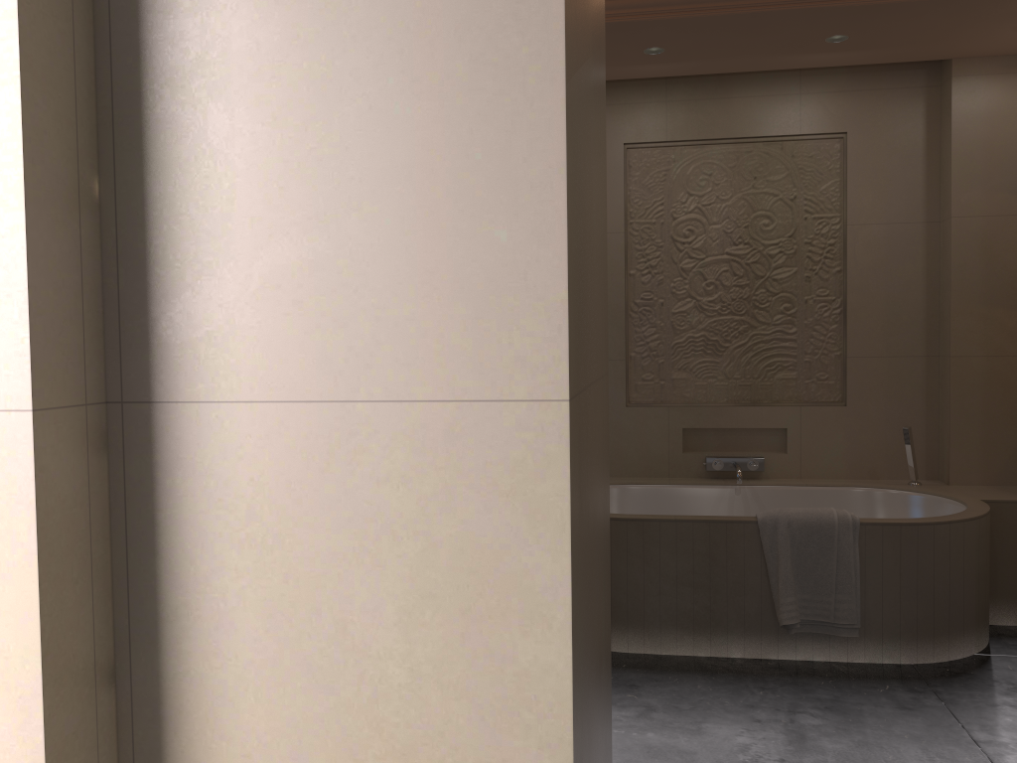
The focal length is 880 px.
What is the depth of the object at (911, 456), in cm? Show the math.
Opposite edges: (905, 427), (914, 486)
Actual span ≈ 27.8 cm
Span in the image = √((914 - 905)² + (486 - 427)²) = 60 px
Depth = focal length × actual span / span in the image = 880 × 27.8 / 60 = 407.7 cm
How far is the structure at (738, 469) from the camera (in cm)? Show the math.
Opposite edges: (705, 467), (764, 468)
Actual span ≈ 28.8 cm
Span in the image = √((764 - 705)² + (468 - 467)²) = 59 px
Depth = focal length × actual span / span in the image = 880 × 28.8 / 59 = 429.6 cm
